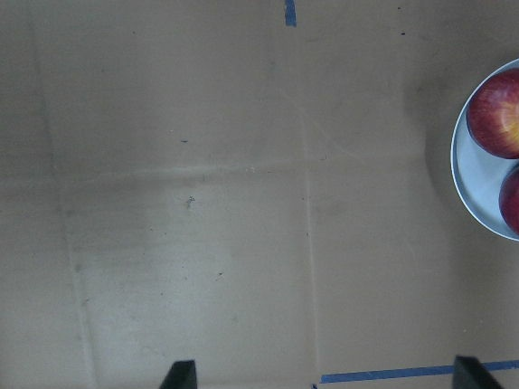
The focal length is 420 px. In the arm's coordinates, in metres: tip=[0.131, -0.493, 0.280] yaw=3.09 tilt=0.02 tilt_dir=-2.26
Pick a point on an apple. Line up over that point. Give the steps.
Apple: pixel (517, 109)
Going straight down, the gripper lands at: (300, 246)
Offset right in the picture ~ 0.183 m
Offset up in the picture ~ 0.127 m
Picture right, in the arm's axes = (cos(yaw), sin(yaw)) = (cos(3.09), sin(3.09)) = (-0.999, 0.052)
Picture up, in the arm's axes = (-sin(yaw), cos(yaw)) = (-0.052, -0.999)
Move = offset right * picture right + offset up * picture up = 0.183 * (-0.999, 0.052) + 0.127 * (-0.052, -0.999) = (-0.189, -0.117) m
New position = tip + move = (0.131, -0.493) + (-0.189, -0.117) = (-0.058, -0.610) m
Distance to move = sqrt((-0.189)**2 + (-0.117)**2) = 0.222 m
Lined up before moving (within 0.02 m)? 0.222 >= 0.02, so no
